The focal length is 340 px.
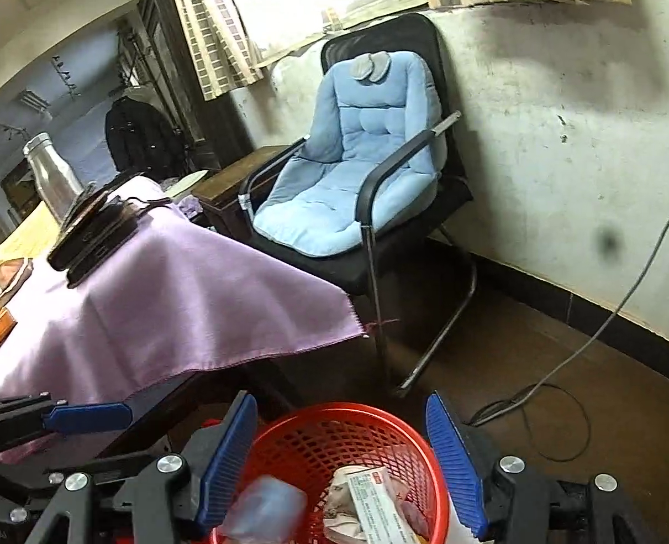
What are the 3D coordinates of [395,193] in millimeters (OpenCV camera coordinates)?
(126, -167, 696)

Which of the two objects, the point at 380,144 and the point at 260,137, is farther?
the point at 260,137

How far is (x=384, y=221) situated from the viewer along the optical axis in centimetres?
67.6

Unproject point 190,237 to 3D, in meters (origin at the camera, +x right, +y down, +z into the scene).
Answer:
(-0.108, -0.028, 0.240)

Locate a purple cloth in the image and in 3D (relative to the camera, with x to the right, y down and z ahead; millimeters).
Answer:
(187,311), at (-109, 27, 234)

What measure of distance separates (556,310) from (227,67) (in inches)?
62.17

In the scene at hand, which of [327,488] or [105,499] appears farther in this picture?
[327,488]

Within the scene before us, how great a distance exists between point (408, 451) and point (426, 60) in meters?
0.815

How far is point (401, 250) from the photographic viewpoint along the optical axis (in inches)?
28.18

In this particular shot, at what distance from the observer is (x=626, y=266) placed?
58.8 cm

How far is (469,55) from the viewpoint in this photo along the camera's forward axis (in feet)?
2.086

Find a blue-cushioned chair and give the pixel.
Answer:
[358,173]

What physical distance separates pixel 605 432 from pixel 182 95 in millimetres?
2541

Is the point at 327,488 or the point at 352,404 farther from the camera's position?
the point at 327,488

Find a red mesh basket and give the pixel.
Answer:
[342,412]

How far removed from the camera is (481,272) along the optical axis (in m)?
1.068

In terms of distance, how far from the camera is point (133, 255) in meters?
0.222

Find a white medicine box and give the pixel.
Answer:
(382,510)

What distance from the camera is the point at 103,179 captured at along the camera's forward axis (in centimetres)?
418.3

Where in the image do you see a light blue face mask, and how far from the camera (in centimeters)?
(265,510), 25.6 centimeters

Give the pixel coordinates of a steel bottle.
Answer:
(50, 178)

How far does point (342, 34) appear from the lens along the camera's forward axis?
2.842 feet

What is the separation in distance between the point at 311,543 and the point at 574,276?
0.869 m
